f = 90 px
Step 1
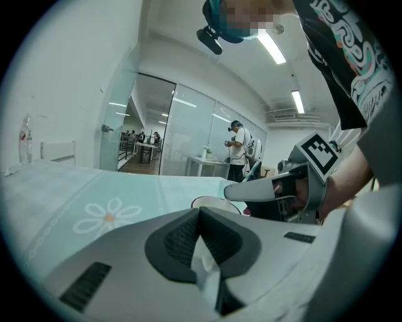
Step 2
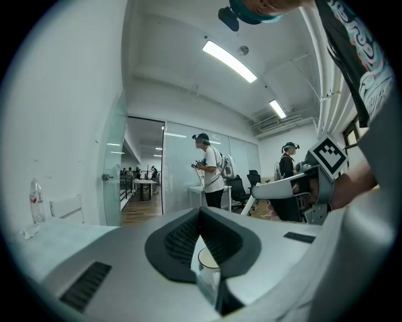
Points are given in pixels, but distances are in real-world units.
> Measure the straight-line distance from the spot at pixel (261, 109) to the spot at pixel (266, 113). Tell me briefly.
The distance is about 0.46 metres.
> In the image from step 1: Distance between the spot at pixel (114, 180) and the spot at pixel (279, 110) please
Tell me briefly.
Looks like 4.76 metres.
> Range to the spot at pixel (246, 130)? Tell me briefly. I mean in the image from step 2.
About 3.90 metres from the camera.
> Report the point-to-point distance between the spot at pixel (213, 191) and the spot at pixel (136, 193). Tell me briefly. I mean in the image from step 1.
~0.33 metres
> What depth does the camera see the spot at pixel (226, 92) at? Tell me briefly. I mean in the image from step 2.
Roughly 2.41 metres.
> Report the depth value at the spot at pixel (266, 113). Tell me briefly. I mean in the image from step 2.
Estimated at 3.22 metres.
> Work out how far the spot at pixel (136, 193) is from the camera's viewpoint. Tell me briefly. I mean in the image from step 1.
Somewhere near 0.27 metres.
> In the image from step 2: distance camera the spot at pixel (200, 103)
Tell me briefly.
It's roughly 2.75 metres from the lens.
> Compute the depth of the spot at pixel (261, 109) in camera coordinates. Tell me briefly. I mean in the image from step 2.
It's roughly 3.03 metres from the lens.
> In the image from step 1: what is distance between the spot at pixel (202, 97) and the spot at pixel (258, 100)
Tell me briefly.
Close to 2.76 metres.
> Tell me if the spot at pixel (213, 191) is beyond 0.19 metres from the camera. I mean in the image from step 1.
yes
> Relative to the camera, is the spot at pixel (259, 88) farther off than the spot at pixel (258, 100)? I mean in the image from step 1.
no
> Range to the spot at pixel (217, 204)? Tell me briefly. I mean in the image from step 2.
1.27 metres or so.
